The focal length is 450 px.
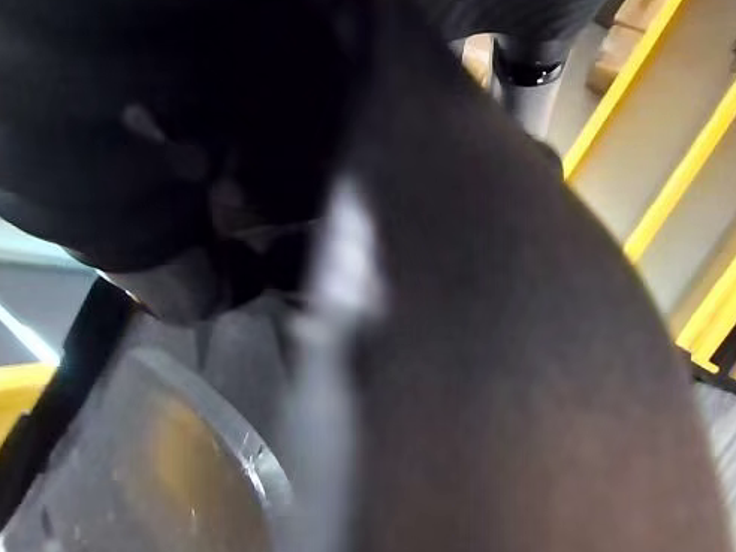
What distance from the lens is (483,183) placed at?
5.5 cm

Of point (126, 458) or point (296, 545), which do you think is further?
point (126, 458)

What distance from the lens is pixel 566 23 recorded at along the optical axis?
6.4 cm

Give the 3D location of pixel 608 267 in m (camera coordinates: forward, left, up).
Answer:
(0.058, -0.030, 0.001)

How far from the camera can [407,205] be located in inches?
2.15

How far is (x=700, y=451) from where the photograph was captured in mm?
58

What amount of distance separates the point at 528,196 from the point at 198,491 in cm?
5.8

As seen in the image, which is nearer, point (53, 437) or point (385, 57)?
point (385, 57)

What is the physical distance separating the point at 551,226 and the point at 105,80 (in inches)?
1.95

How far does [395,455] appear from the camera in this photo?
4.8cm

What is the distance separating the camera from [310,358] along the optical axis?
0.191 feet

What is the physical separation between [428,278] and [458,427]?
17 mm

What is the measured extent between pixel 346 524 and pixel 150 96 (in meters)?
0.048

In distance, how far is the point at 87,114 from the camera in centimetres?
4.2

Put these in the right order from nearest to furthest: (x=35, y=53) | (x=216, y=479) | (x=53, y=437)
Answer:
(x=35, y=53) → (x=216, y=479) → (x=53, y=437)

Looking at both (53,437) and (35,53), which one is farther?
(53,437)

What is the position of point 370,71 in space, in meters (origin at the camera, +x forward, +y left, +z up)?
(0.051, 0.000, 0.023)

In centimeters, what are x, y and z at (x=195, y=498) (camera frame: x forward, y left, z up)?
(6.2, 2.4, -3.1)

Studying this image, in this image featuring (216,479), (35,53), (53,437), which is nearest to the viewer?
(35,53)

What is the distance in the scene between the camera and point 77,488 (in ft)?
0.270

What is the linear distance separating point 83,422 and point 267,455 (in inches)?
1.82

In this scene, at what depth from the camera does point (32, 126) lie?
0.134 ft
